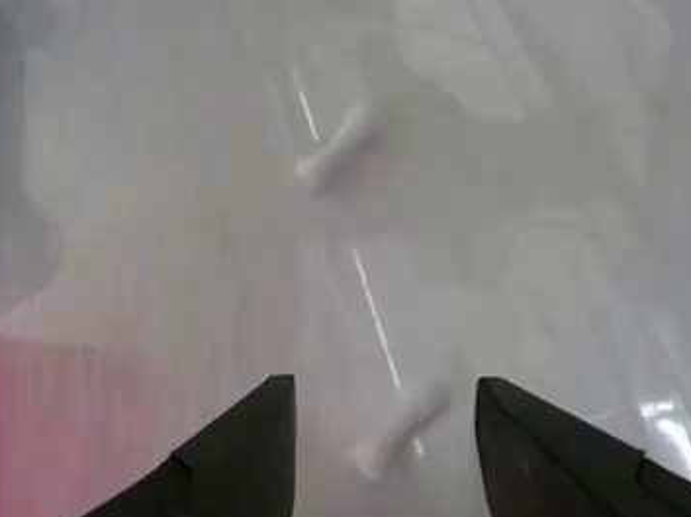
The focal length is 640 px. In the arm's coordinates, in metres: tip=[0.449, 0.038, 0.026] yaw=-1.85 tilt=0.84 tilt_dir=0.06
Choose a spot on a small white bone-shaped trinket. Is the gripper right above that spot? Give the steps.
Small white bone-shaped trinket: at (398, 431)
Going straight down, the gripper lands at: (422, 433)
Offset right in the picture ≈ -0.005 m
Offset up in the picture ≈ 0.001 m
Picture right, in the arm's axes = (cos(yaw), sin(yaw)) = (cos(-1.85), sin(-1.85)) = (-0.276, -0.961)
Picture up, in the arm's axes = (-sin(yaw), cos(yaw)) = (0.961, -0.276)
Move = offset right * picture right + offset up * picture up = -0.005 * (-0.276, -0.961) + 0.001 * (0.961, -0.276) = (0.002, 0.005) m
Target = tip + move = (0.449, 0.038) + (0.002, 0.005) = (0.451, 0.043) m
Distance to move = sqrt(0.002^2 + 0.005^2) = 0.005 m
Lined up (within 0.02 m)? 0.005 < 0.02, so yes
